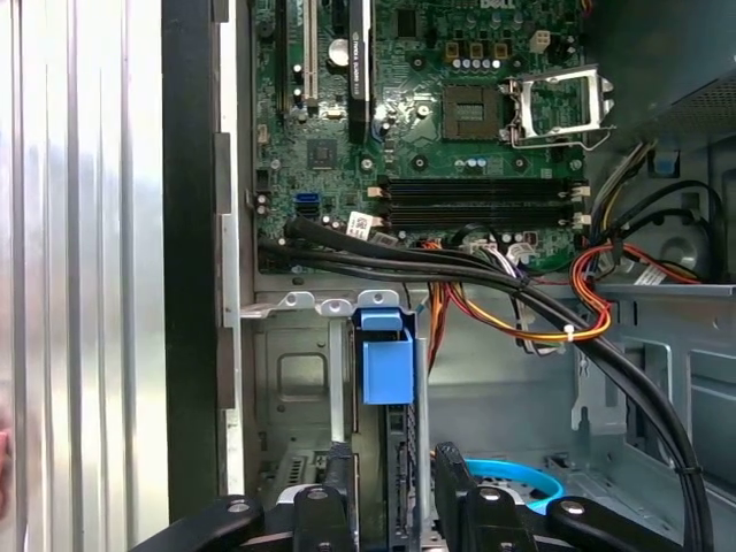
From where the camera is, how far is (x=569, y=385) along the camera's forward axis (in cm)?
35.6

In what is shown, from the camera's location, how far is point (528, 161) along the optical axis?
338 millimetres

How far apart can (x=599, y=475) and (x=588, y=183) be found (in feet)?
0.696

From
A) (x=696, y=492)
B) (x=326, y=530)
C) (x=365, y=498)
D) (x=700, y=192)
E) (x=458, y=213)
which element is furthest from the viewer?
(x=700, y=192)

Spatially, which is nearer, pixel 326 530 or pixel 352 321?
pixel 326 530

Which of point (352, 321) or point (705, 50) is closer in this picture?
point (352, 321)

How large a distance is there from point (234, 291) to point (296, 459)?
191mm

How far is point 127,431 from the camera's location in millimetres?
339

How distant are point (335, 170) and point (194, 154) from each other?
16.7cm

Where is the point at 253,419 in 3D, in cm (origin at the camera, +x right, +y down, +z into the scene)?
(-8.1, 9.7, 31.9)

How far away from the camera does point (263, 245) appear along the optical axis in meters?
0.305

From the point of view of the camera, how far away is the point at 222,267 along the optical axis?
178 millimetres

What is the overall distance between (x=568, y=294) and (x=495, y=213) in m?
0.084

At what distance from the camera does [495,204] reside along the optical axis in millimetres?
333

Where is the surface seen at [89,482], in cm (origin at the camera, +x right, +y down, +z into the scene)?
(-21.0, 15.2, 33.8)

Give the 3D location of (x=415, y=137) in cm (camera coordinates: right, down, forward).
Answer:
(3.5, -10.5, 33.4)

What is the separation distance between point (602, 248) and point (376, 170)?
0.165 m

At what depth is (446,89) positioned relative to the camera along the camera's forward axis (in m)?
0.334

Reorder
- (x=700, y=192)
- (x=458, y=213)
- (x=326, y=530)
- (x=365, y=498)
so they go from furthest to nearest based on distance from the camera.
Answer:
(x=700, y=192), (x=458, y=213), (x=365, y=498), (x=326, y=530)

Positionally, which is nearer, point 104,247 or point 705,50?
point 705,50

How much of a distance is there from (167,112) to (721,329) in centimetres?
26.8

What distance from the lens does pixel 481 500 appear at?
0.105 meters

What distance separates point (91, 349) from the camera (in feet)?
1.107
